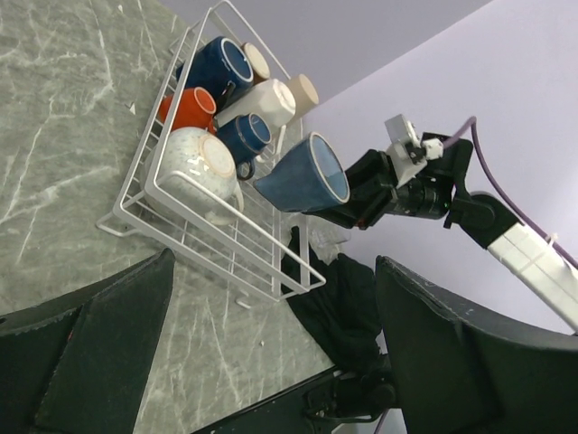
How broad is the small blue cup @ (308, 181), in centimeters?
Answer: ~9.9 cm.
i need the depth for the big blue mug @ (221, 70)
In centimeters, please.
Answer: ~49.3 cm.
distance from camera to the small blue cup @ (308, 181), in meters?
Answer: ~0.407 m.
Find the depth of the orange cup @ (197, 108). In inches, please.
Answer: ~17.7 in.
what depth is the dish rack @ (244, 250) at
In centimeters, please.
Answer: ~40.3 cm.
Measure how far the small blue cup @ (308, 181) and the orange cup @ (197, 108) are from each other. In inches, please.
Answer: ~6.9 in.
